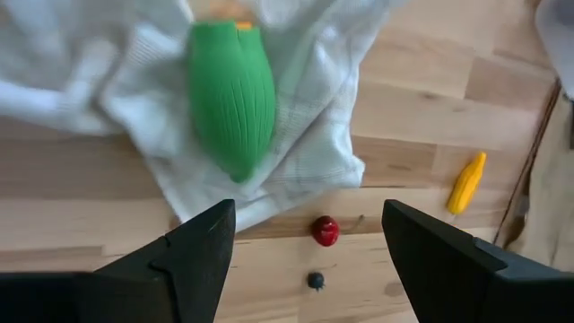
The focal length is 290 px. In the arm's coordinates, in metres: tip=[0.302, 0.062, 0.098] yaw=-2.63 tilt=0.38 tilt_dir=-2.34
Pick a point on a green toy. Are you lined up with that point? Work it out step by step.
Green toy: at (231, 88)
Going straight down, the gripper lands at: (262, 168)
Offset right in the picture ~ -0.017 m
Offset up in the picture ~ 0.047 m
Picture right, in the arm's axes = (cos(yaw), sin(yaw)) = (cos(-2.63), sin(-2.63)) = (-0.872, -0.490)
Picture up, in the arm's axes = (-sin(yaw), cos(yaw)) = (0.490, -0.872)
Move = offset right * picture right + offset up * picture up = -0.017 * (-0.872, -0.490) + 0.047 * (0.490, -0.872) = (0.038, -0.033) m
Goal = tip + move = (0.302, 0.062) + (0.038, -0.033) = (0.340, 0.029) m
Length of the move = sqrt(0.038**2 + (-0.033)**2) = 0.050 m
Lined up (within 0.02 m)? 0.050 >= 0.02, so no
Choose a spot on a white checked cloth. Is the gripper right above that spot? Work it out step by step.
White checked cloth: at (92, 52)
Going straight down, the gripper lands at: (262, 168)
Offset right in the picture ~ -0.081 m
Offset up in the picture ~ 0.064 m
Picture right, in the arm's axes = (cos(yaw), sin(yaw)) = (cos(-2.63), sin(-2.63)) = (-0.872, -0.490)
Picture up, in the arm's axes = (-sin(yaw), cos(yaw)) = (0.490, -0.872)
Move = offset right * picture right + offset up * picture up = -0.081 * (-0.872, -0.490) + 0.064 * (0.490, -0.872) = (0.102, -0.016) m
Goal = tip + move = (0.302, 0.062) + (0.102, -0.016) = (0.404, 0.046) m
Length of the move = sqrt(0.102**2 + (-0.016)**2) = 0.103 m
Lined up (within 0.02 m)? 0.103 >= 0.02, so no
